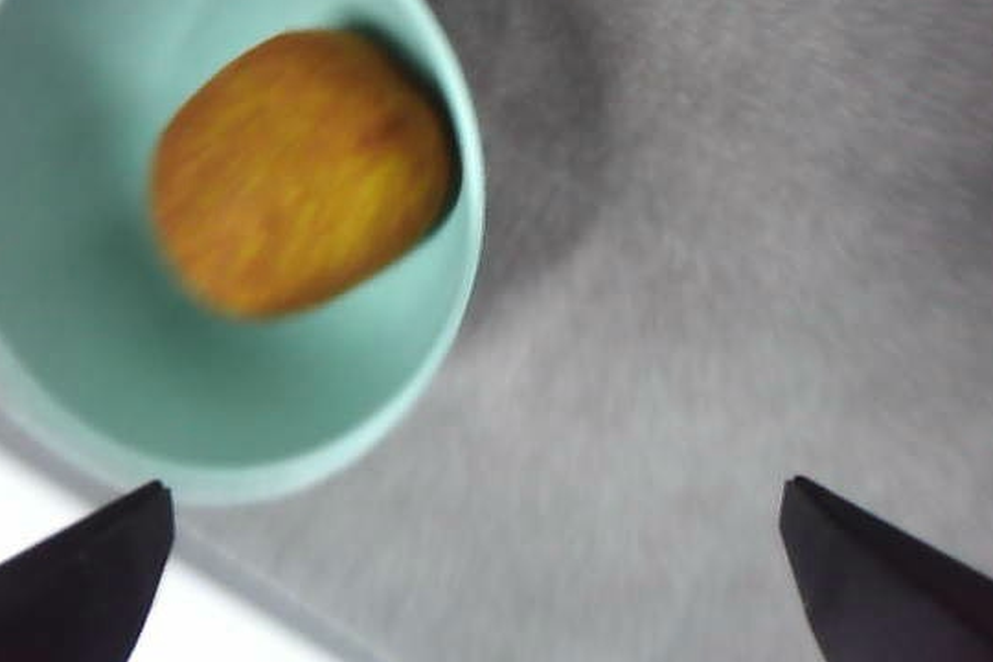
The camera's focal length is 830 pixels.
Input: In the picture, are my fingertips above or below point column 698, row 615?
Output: The fingertips appear above point column 698, row 615 in the picture.
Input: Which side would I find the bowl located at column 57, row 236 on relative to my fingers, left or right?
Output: From the hand's current position, the bowl located at column 57, row 236 is to the left.
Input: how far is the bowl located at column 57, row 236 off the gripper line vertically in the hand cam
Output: Relative to where the jaws point in the wrist view, the bowl located at column 57, row 236 is 0.6 inches up.
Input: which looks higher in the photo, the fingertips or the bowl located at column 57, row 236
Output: The bowl located at column 57, row 236 is higher in the photo.
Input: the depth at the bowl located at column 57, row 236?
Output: In this image, the depth of the bowl located at column 57, row 236 is roughly 7.8 inches.
